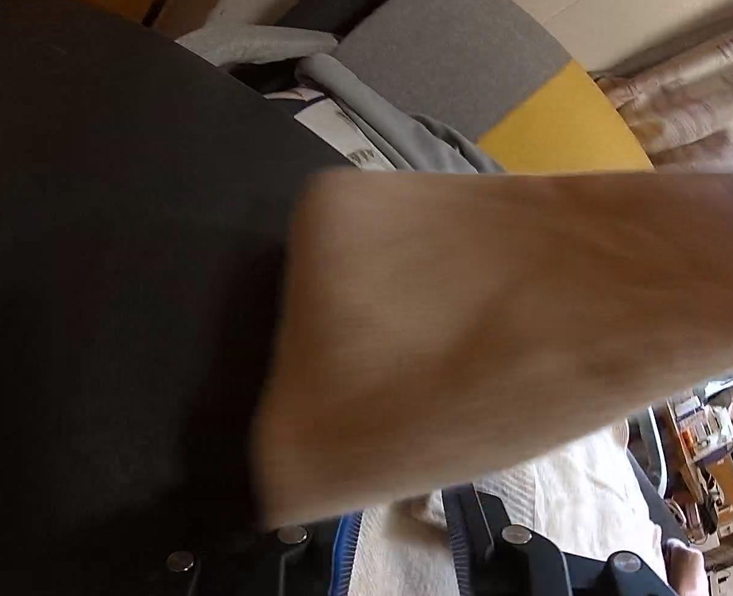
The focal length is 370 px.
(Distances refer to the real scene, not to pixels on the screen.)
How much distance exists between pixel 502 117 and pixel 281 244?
721mm

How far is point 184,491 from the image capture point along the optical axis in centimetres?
9.6

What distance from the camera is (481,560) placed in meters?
0.065

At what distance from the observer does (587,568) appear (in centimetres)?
5.8

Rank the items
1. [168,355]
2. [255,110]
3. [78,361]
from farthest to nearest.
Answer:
[255,110] > [168,355] > [78,361]

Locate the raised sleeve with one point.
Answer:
[533,317]

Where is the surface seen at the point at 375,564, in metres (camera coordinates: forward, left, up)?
(0.110, -0.002, -0.094)

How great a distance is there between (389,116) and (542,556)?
2.229ft

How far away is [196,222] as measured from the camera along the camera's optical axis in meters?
0.168

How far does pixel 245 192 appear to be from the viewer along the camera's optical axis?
0.203 m

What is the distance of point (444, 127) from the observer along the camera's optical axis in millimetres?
712

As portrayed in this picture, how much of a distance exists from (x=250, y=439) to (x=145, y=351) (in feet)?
0.163

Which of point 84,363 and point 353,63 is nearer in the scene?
point 84,363

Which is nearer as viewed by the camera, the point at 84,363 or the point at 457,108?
the point at 84,363

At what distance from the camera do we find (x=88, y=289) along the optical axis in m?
0.115

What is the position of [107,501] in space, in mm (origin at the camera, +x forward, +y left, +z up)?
(79, 79, -54)

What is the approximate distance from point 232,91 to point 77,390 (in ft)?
0.896

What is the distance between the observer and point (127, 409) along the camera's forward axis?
0.331 feet
